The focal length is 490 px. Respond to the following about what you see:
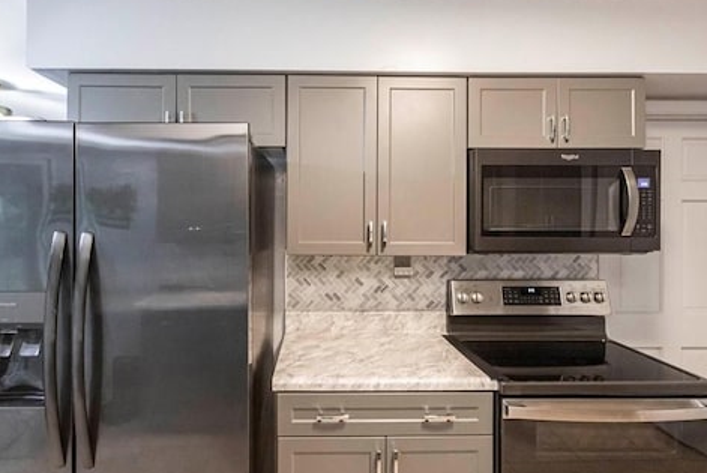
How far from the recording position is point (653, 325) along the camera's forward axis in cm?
263

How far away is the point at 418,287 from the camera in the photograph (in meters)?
2.48

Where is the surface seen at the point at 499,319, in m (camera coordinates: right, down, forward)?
(0.70, 0.40, 2.41)

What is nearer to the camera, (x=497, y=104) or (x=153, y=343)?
(x=153, y=343)

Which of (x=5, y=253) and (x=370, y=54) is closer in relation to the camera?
(x=5, y=253)

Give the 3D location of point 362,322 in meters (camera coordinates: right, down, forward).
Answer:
(0.04, 0.42, 2.43)

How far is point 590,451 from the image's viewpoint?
1.81 metres

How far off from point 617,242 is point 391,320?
1.06m

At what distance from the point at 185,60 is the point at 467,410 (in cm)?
176

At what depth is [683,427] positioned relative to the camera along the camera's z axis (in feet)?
5.99

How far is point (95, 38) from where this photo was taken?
6.31ft

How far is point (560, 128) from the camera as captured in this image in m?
2.13

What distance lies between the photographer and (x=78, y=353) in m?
1.54

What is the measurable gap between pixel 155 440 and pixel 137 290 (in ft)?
1.68

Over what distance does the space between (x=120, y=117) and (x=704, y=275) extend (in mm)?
2947

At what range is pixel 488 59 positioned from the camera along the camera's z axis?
2.07 metres

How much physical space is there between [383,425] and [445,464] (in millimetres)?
264

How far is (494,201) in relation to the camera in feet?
6.93

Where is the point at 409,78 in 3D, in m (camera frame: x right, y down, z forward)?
(0.24, -0.68, 2.09)

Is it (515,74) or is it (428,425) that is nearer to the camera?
(428,425)

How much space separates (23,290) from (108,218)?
14.5 inches
